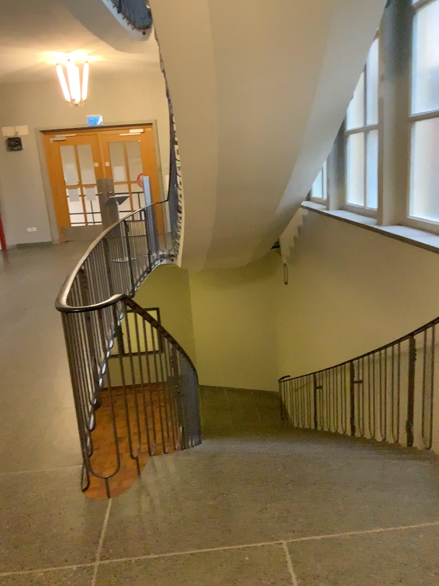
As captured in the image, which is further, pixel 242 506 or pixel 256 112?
pixel 256 112

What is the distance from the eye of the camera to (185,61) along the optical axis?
136 inches

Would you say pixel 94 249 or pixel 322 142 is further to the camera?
pixel 322 142

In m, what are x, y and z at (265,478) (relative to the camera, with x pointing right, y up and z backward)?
(0.22, -0.90, -2.28)

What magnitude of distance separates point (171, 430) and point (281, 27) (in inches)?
105

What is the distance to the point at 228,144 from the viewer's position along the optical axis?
14.4ft

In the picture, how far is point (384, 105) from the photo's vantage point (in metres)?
4.20

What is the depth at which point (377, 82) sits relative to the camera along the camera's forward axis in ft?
13.9

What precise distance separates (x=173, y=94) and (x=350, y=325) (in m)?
2.79

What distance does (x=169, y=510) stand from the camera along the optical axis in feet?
6.90

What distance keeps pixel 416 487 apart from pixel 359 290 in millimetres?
2812

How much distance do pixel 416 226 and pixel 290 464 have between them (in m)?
2.62

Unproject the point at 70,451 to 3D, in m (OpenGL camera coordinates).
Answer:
(-0.79, -0.88, -2.61)

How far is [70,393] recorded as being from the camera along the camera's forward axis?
120 inches

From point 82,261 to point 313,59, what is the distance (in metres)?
2.23

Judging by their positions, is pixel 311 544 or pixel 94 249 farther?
pixel 94 249

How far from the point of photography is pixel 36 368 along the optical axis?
378cm

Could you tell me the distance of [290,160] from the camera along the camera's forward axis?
15.7 ft

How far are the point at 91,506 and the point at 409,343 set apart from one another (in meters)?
2.72

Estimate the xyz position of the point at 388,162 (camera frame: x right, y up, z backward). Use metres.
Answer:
(1.50, 1.09, -4.27)

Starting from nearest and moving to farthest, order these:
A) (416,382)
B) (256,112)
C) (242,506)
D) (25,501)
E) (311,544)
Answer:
(311,544), (242,506), (25,501), (416,382), (256,112)

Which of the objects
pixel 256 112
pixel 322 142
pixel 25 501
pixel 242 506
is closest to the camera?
pixel 242 506

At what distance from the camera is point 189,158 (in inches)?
178
